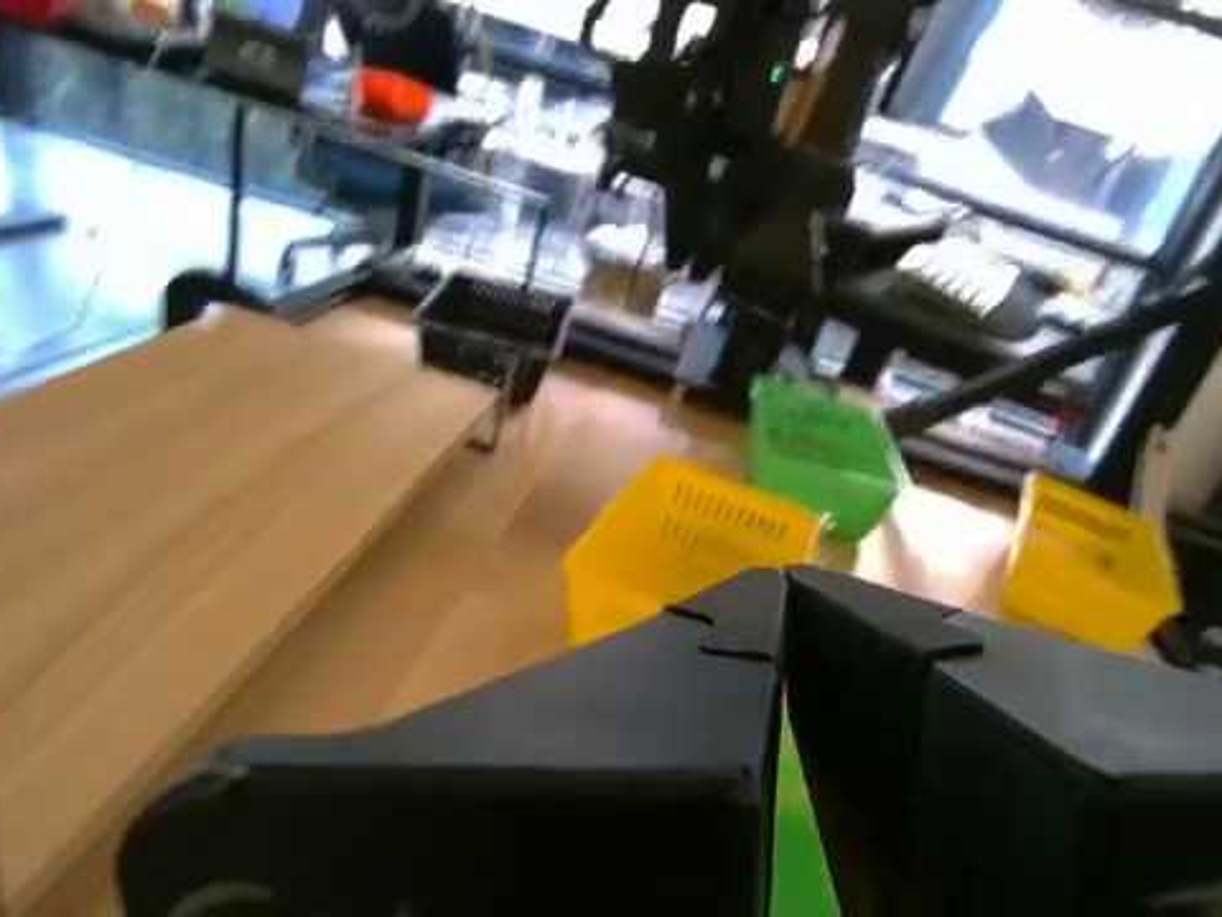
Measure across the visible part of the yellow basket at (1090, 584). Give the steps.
Actual size ≈ 12.6 cm
Edges: (1014, 542), (1179, 595)
Apparent size = sqrt((1179 - 1014)^2 + (595 - 542)^2) = 173 px
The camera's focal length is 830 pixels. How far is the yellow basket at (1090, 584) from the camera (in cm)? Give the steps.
Depth = focal length * actual size / apparent size = 830 * 12.6 / 173 = 60.5 cm
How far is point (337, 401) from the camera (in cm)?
51.1
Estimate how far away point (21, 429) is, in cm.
39.9
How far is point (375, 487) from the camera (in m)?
0.444
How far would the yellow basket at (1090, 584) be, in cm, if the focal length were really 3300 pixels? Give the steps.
Depth = focal length * actual size / apparent size = 3300 * 12.6 / 173 = 240.3 cm
